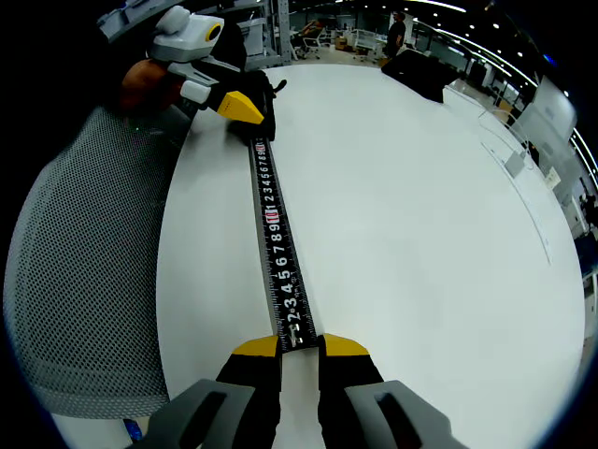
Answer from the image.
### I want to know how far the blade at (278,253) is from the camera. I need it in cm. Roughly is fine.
About 14 cm.

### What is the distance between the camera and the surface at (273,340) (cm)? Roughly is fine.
About 9 cm.

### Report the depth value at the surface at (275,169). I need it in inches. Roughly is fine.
About 7 in.

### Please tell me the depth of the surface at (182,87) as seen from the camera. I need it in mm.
About 149 mm.

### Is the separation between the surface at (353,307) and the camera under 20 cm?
Yes.

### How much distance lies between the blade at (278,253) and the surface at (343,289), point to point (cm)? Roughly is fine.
About 5 cm.

